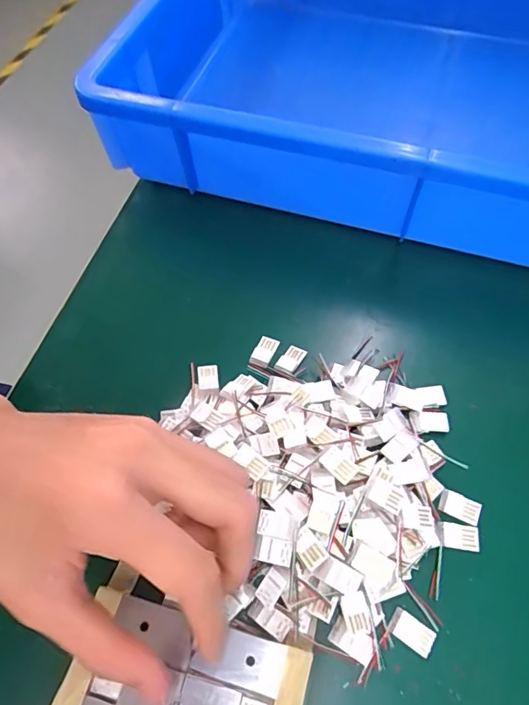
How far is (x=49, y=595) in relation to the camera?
17.5cm

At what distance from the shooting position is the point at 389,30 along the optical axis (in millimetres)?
440

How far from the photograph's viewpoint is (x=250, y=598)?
0.743ft

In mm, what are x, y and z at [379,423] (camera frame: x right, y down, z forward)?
(62, 38, 262)

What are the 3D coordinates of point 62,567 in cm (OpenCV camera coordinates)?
(-7.4, 7.8, 17.8)

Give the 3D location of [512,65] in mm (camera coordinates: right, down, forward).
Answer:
(224, -259, 441)

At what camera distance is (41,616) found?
0.176 meters

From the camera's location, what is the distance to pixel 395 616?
0.225 meters

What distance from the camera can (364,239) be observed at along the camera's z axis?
338 millimetres

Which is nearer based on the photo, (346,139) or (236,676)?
(236,676)

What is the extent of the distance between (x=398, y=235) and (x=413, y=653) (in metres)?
0.239

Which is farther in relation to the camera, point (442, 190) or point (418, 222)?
point (418, 222)

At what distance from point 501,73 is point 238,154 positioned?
0.313 metres

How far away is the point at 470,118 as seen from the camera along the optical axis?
1.718ft

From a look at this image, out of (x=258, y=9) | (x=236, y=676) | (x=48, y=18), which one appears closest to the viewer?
(x=236, y=676)

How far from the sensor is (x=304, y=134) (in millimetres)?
268

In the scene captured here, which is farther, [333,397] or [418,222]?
[418,222]

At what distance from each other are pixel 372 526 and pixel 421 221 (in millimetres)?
184

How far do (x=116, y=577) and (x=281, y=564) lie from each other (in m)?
0.078

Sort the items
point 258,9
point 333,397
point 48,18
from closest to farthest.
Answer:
point 333,397 < point 258,9 < point 48,18

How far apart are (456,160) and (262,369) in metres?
0.154

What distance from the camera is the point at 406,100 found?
1.714ft

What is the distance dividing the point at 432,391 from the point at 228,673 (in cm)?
17.4
